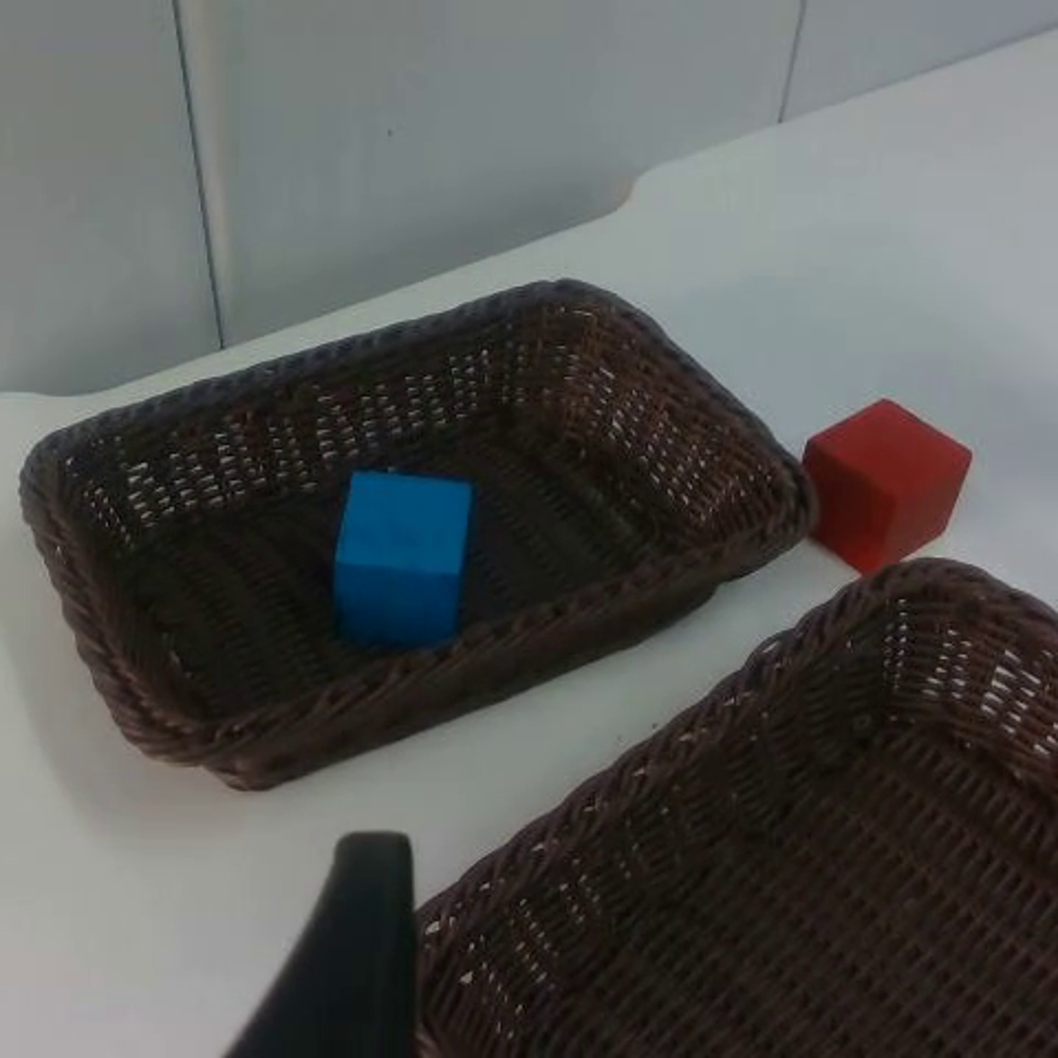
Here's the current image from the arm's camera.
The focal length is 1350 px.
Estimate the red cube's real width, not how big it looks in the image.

3.0 inches

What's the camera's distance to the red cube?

22.4 inches

